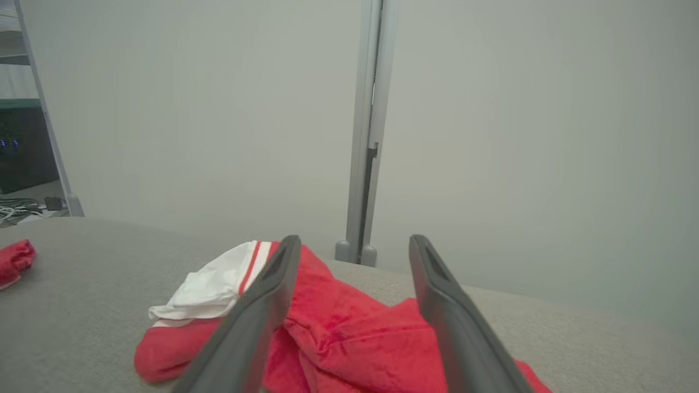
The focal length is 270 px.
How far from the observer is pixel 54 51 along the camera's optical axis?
27.37 inches

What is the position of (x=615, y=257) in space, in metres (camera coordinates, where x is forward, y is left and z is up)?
(0.548, -0.557, -0.084)

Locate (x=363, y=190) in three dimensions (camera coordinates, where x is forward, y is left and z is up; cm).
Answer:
(65.6, -3.4, 6.8)

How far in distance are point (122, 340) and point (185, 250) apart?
6.93 inches

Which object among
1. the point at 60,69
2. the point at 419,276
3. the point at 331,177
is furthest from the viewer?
the point at 60,69

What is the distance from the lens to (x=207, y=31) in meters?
0.596

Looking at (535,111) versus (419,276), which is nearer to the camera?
(419,276)

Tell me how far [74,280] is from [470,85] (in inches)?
26.41

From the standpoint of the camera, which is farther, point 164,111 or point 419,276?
point 164,111

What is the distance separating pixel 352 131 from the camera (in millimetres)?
603

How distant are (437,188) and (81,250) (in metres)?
0.620

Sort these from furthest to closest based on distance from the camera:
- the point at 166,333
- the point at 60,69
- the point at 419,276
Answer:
the point at 60,69
the point at 166,333
the point at 419,276

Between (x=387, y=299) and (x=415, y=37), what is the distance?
49.4 cm

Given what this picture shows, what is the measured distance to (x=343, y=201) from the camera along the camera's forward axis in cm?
66.4

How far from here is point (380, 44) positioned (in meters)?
0.537

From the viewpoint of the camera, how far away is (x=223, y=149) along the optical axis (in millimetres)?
688

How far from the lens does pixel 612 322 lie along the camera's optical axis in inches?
12.57

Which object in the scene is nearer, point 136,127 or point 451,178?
point 451,178

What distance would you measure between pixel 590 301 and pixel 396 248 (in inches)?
17.60

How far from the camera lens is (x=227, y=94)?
2.090ft

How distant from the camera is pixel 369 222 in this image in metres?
0.667

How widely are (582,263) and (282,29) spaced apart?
0.814 m

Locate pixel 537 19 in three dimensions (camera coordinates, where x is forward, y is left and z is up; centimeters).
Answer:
(45.6, -32.9, 34.9)
